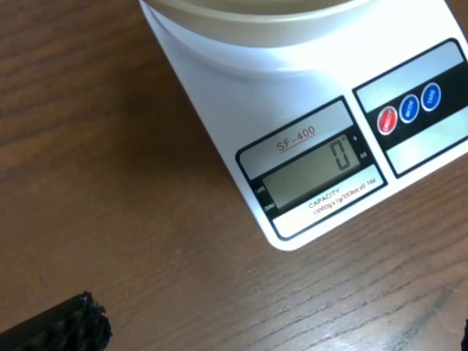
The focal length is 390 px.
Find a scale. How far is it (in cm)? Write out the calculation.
Location: (339, 114)
Endpoints: (208, 131), (444, 3)
Span in the image = √((444 − 208)² + (131 − 3)²) = 268 px
Real span ≈ 15.2 cm
Distance from the camera = focal length × real span / span in the image = 390 × 15.2 / 268 = 22.1 cm
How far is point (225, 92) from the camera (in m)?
0.206
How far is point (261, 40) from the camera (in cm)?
14.6
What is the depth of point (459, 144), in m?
0.220
